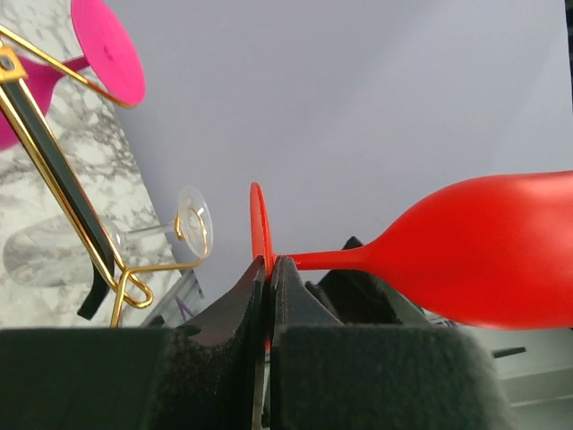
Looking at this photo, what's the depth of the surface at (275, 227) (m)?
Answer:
0.859 m
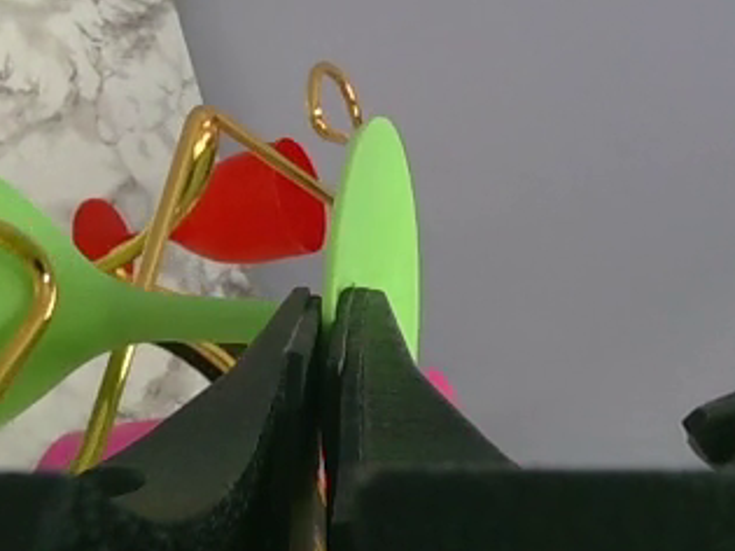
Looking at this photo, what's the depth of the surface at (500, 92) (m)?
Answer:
0.869 m
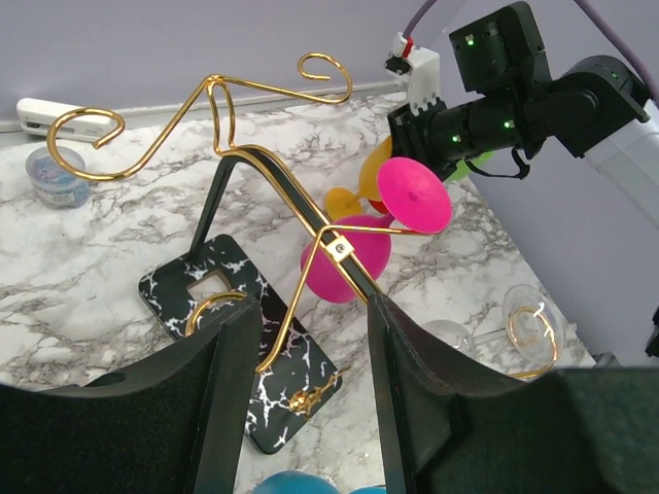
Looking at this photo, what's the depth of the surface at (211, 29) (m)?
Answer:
0.564 m
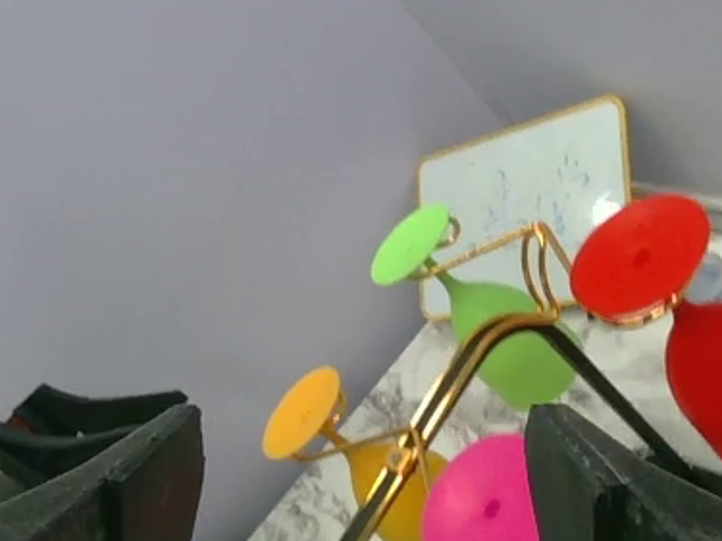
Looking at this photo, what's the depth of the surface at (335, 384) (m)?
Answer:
0.514 m
